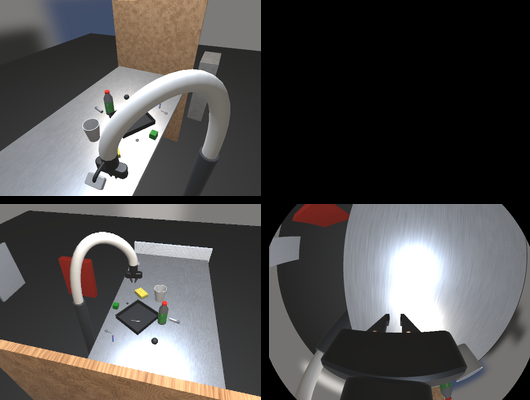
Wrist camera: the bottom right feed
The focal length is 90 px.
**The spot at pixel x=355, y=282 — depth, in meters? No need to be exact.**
0.14 meters

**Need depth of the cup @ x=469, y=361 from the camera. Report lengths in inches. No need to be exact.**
6 inches

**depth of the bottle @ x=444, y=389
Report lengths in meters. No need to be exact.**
0.21 meters

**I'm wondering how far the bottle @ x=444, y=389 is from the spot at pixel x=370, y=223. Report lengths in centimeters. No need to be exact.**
58 centimeters

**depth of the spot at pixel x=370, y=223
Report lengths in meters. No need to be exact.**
0.09 meters

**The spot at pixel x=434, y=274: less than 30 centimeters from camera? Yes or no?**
yes

